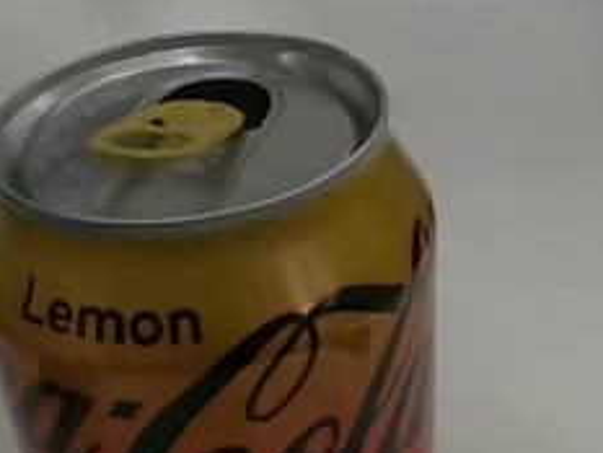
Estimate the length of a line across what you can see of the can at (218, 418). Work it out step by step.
True size ~ 6.1 cm
Opposite edges: (11, 418), (433, 418)
Apparent size = 433 - 11 = 422 px
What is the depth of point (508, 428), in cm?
25.0
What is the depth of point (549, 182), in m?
0.35
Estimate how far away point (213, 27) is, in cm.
48.2
